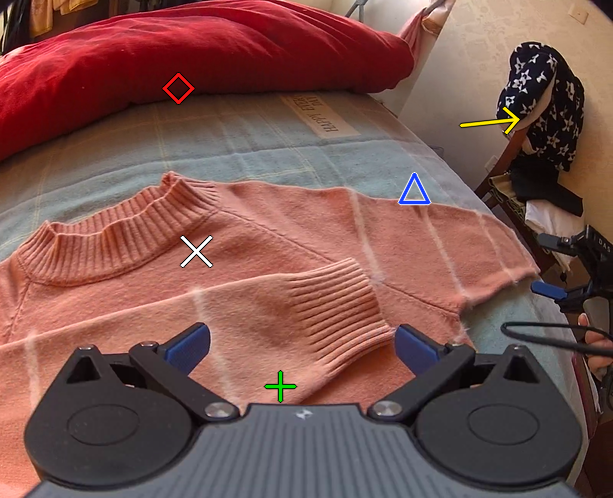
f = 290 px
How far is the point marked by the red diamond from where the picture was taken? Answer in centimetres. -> ~32.7 cm
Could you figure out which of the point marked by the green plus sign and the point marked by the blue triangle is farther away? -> the point marked by the blue triangle
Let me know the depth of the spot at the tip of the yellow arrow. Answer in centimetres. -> ~62.4 cm
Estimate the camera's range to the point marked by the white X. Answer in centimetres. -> ~20.6 cm
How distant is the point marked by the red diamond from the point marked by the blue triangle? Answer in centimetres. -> ~36.0 cm
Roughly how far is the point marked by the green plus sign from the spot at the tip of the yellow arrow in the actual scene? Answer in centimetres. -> ~97.2 cm
